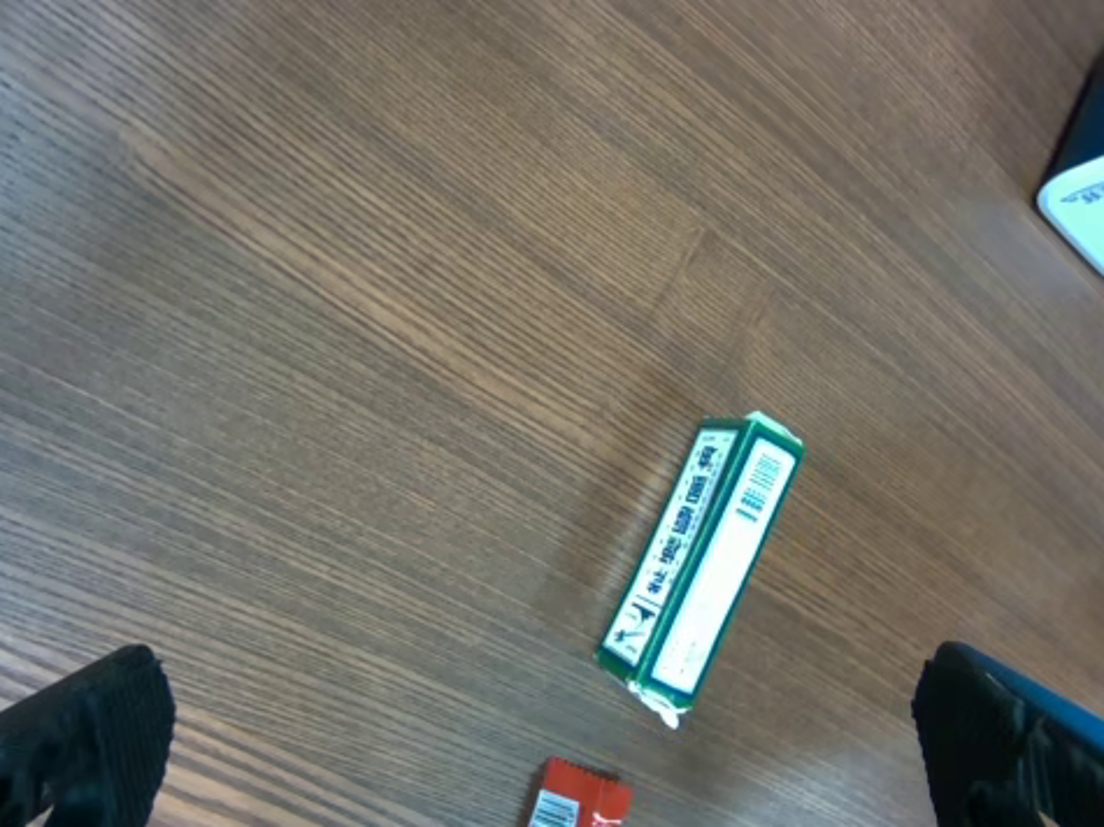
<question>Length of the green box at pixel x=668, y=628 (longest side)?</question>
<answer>98 mm</answer>
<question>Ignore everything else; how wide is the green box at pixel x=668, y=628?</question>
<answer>36 mm</answer>
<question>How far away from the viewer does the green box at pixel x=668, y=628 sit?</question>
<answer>236 mm</answer>
